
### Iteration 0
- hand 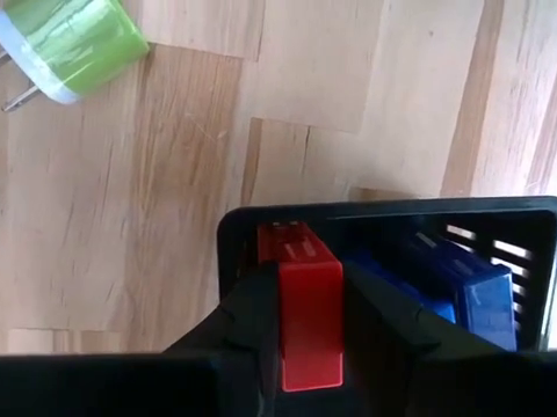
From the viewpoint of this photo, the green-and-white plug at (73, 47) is 10.8 centimeters away.
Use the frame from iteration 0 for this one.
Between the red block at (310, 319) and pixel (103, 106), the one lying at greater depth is pixel (103, 106).
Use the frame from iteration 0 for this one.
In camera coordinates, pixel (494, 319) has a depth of 11.0 centimeters.

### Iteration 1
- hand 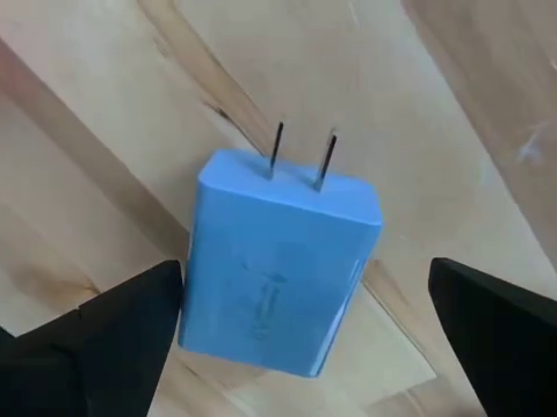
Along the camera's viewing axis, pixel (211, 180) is 9.0 centimeters out.
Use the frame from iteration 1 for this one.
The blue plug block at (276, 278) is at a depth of 9.5 centimeters.

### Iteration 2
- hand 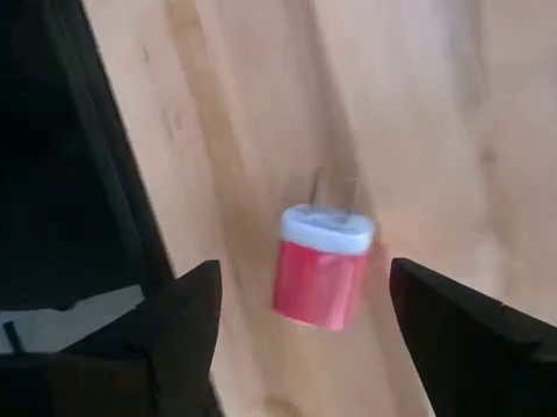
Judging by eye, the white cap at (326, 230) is 11.7 centimeters from the camera.
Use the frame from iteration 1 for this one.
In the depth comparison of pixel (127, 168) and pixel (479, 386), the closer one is pixel (479, 386).
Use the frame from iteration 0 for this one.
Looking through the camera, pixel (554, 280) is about 12.6 centimeters away.

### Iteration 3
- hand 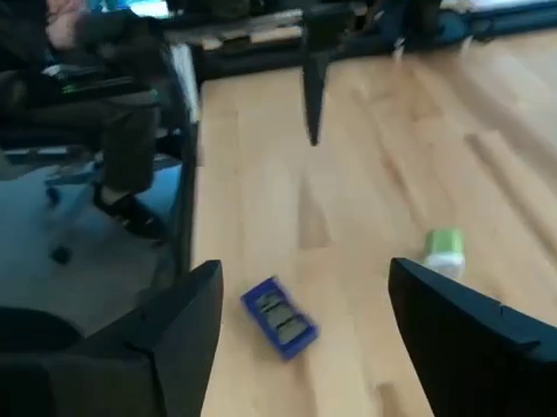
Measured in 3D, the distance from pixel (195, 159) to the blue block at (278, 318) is 24.5 centimeters.
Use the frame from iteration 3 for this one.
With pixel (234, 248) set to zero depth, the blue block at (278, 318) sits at -6.7 centimeters.
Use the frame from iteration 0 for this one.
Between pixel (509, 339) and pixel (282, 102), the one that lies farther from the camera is pixel (282, 102).
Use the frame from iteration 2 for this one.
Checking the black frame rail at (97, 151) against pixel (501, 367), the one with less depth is pixel (501, 367).
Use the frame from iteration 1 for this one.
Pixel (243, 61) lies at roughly 10.2 centimeters from the camera.
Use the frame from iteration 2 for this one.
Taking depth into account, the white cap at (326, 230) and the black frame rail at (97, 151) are 11.8 centimeters apart.
